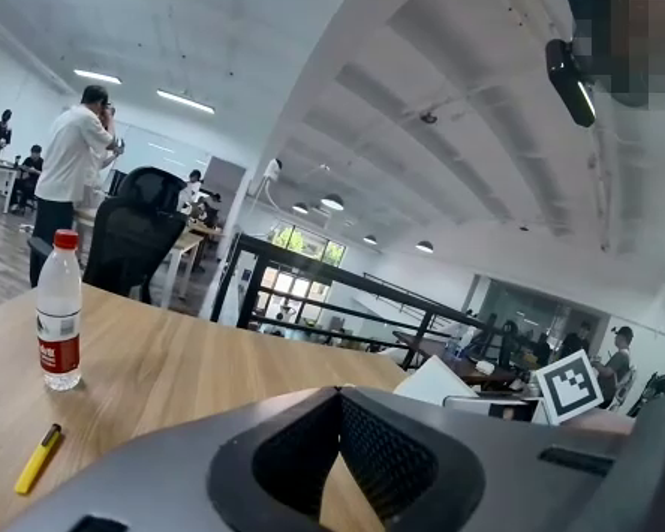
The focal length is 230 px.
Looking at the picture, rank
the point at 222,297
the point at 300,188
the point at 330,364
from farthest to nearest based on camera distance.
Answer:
the point at 300,188
the point at 222,297
the point at 330,364

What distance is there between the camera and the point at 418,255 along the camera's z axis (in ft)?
17.981

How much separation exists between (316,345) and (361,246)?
16.412ft

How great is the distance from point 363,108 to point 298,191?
3.160m

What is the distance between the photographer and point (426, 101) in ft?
8.292

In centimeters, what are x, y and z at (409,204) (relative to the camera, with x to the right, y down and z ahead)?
(189.1, -153.2, 531.5)

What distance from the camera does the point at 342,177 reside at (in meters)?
5.217

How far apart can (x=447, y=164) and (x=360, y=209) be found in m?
2.707

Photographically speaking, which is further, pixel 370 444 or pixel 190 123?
pixel 190 123

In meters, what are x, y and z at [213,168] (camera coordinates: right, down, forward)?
(-2.573, -2.127, 4.411)

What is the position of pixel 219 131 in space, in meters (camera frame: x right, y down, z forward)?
(-2.412, -2.898, 4.191)

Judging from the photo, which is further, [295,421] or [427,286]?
[427,286]

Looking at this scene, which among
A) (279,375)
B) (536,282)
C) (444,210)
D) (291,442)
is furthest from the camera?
(444,210)

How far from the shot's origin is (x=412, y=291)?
5259mm

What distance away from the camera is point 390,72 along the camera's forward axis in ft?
7.571

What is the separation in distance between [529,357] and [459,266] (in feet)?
9.179

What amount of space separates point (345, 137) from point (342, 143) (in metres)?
0.176

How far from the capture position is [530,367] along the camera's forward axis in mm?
2006

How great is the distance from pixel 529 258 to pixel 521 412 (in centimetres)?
537.7

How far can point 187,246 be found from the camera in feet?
5.425

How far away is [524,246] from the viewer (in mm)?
3960

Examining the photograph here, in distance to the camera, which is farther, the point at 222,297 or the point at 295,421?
the point at 222,297

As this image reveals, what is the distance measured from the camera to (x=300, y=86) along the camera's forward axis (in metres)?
1.415
